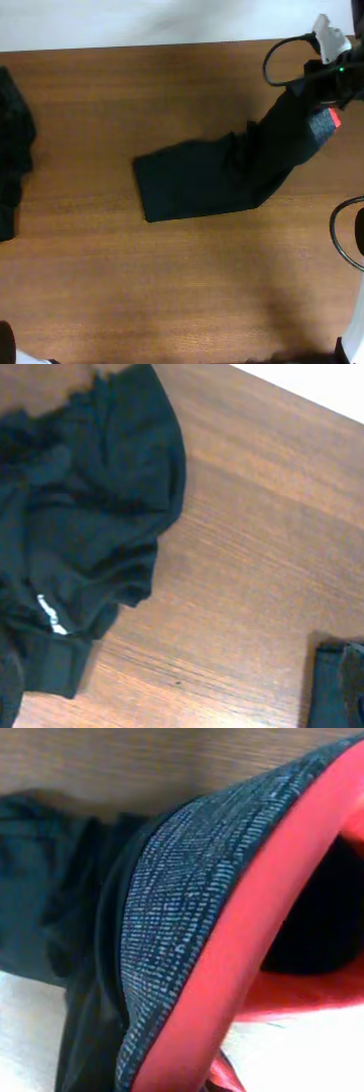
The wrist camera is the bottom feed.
[request] distance from camera to the surface at <318, 734>?
[reply] 27.1 centimetres
[request] Estimate the real-world distance between the surface at <193, 747> and the surface at <12, 837>.
[reply] 17.7 centimetres
[request] Is the surface at <0, 977> more remote from the camera than the surface at <12, 837>? Write 1 for yes and 0 for no.
[reply] 1
[request] Looking at this photo, what's the depth of the surface at <76, 926>?
[reply] 31.2 centimetres
[request] The surface at <35, 871> closer than 20 centimetres to the lens? Write 1 for yes and 0 for no.
[reply] 0
[request] So is the surface at <193, 747> further from the camera than 38 centimetres, would you say? Write 1 for yes and 0 for no.
[reply] 0
